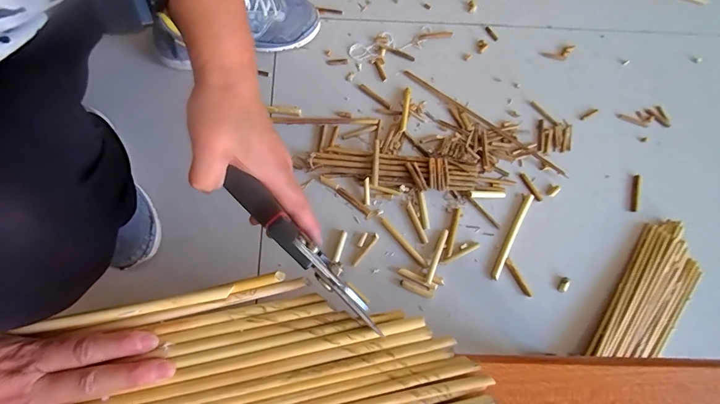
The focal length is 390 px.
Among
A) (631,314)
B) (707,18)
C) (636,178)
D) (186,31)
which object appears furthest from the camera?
(707,18)

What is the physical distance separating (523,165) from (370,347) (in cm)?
43.6

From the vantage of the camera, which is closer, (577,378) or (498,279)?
(577,378)

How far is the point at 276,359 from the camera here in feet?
0.936

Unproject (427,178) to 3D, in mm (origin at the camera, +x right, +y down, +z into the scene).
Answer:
(101, -35, 574)

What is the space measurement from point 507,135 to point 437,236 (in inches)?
8.00

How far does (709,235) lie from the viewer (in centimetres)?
58.5

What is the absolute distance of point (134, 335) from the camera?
276mm

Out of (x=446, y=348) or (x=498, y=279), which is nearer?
(x=446, y=348)

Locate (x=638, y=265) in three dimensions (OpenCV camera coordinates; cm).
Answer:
(40.6, 9.3, 56.5)

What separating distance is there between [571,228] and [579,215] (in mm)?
26

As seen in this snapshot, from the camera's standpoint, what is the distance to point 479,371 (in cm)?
28.4

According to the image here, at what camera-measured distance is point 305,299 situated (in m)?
0.304

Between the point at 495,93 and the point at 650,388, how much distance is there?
467 millimetres

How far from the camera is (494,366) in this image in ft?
0.971

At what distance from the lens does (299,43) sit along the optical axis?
2.069 feet

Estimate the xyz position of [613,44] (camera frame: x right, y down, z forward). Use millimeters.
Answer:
(449, -278, 683)

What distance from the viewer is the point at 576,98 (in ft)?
2.096

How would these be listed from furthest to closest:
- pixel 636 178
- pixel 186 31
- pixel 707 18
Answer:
pixel 707 18, pixel 636 178, pixel 186 31

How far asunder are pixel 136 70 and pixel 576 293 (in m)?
0.741

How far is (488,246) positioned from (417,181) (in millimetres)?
141

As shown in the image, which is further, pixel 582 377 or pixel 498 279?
pixel 498 279

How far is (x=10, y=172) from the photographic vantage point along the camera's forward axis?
0.206 meters
